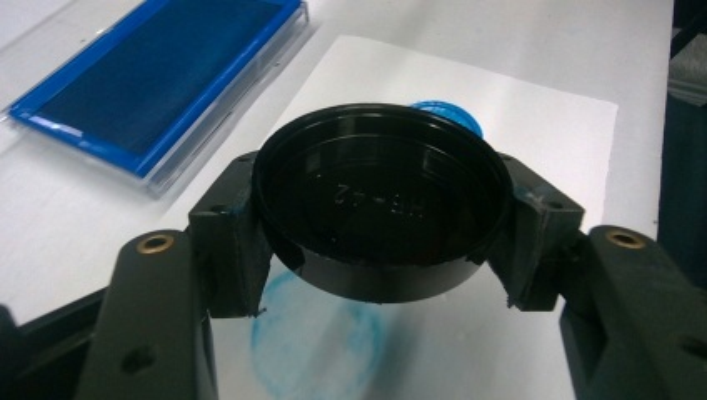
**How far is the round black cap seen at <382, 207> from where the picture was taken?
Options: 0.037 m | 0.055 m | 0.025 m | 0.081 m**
0.081 m

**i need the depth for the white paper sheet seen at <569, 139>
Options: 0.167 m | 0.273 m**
0.167 m

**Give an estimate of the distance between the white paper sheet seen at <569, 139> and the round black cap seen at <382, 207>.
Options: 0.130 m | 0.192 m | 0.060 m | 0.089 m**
0.130 m

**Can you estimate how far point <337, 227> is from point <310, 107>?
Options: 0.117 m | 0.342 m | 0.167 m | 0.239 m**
0.117 m

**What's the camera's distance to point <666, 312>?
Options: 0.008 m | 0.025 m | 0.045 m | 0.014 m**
0.045 m

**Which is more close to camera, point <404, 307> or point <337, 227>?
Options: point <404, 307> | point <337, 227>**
point <337, 227>

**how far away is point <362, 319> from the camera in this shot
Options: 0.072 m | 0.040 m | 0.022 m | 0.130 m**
0.130 m

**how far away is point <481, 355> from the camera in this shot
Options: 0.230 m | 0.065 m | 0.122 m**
0.122 m

